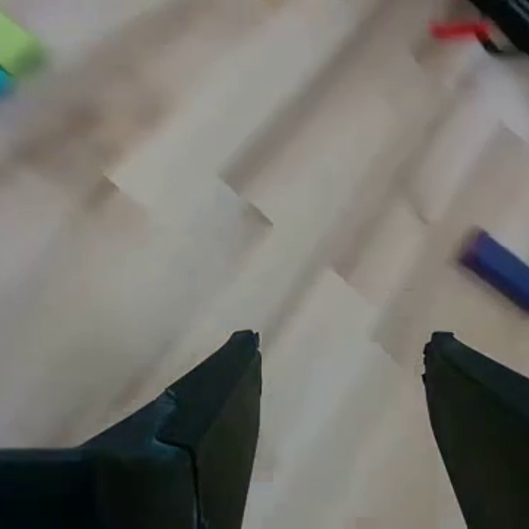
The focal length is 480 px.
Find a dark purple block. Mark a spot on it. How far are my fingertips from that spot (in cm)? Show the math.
Where the fingertips would meet: pixel (345, 352), depth ≈ 11.0 cm
Dark purple block: pixel (507, 275), depth ≈ 32.2 cm
Ahead = object depth − fingertip depth = 32.2 − 11.0 = 21.2 cm
Right of the fingertips ≈ 13.0 cm
Down from the fingertips ≈ -1.5 cm
Total distance = √(ahead² + right² + down²) = √(21.2² + 13.0² + (-1.5)²) = 24.9 cm
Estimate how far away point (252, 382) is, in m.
0.090
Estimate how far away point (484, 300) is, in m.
0.328
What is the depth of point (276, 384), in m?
0.265
